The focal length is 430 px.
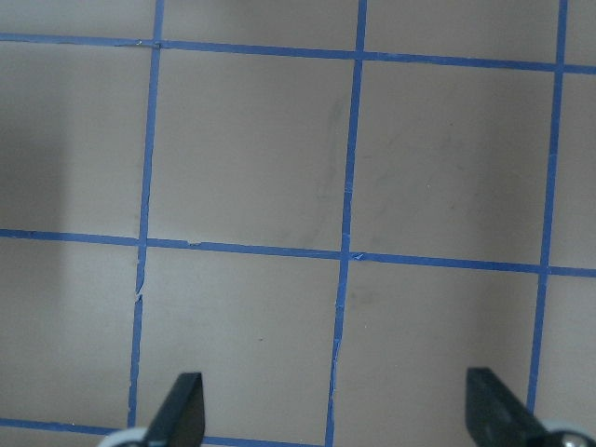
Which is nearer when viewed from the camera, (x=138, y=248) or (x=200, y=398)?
(x=200, y=398)

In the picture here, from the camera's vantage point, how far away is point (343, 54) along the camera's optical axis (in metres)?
0.504

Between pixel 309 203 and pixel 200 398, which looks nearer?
pixel 200 398

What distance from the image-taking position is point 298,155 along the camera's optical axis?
50.9 cm

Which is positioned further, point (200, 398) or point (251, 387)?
point (251, 387)

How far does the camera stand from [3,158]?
0.519 metres

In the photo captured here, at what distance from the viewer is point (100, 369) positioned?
1.716 ft

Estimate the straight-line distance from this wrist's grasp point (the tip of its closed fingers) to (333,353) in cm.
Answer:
36.8

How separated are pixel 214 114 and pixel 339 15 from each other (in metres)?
0.186

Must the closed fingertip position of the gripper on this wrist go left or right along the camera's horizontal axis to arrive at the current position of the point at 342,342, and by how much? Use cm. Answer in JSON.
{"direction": "right", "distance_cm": 3.9}

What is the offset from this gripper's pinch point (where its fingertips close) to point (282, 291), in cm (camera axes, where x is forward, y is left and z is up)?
(35.4, 3.2, -2.1)

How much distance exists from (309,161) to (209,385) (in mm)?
293

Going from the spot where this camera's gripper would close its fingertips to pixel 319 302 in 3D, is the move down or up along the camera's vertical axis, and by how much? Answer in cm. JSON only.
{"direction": "down", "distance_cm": 3.4}

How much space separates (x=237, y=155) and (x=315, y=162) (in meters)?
0.092

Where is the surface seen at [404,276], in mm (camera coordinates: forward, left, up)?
(510, -124, -60)

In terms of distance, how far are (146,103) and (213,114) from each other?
0.265ft

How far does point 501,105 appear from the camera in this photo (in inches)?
19.72

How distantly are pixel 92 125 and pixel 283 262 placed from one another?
0.918 feet

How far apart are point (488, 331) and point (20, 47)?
25.69 inches

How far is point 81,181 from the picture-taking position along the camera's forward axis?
517 mm

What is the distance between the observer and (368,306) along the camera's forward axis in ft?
1.681

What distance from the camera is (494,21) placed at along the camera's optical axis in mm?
498

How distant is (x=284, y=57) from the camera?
0.506 meters

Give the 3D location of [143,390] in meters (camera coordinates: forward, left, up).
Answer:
(0.522, 0.188, -0.201)

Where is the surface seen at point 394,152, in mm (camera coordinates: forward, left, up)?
(506, -111, 85)
